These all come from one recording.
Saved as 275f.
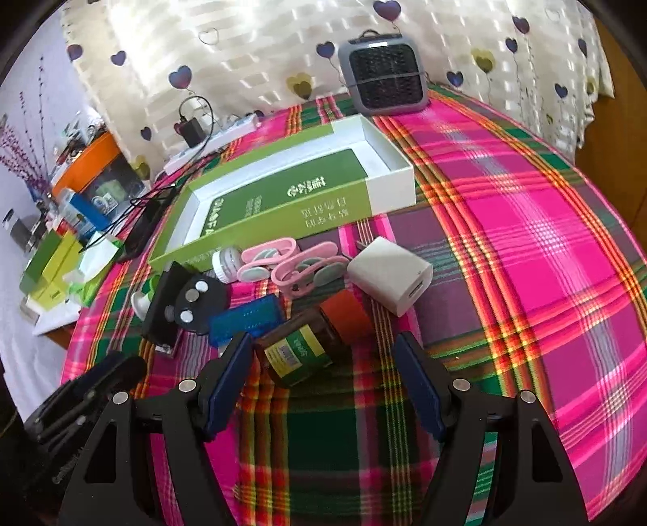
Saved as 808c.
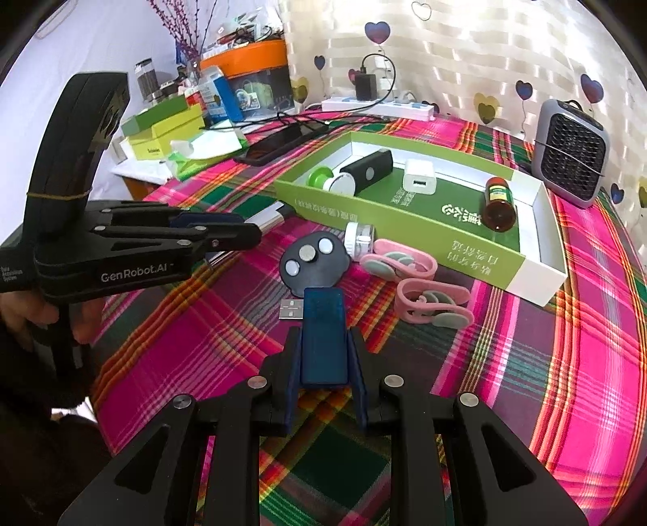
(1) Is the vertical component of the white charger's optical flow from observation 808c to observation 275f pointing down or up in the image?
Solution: Down
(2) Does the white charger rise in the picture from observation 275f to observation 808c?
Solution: Yes
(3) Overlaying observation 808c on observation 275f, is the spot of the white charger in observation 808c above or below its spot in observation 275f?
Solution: Above
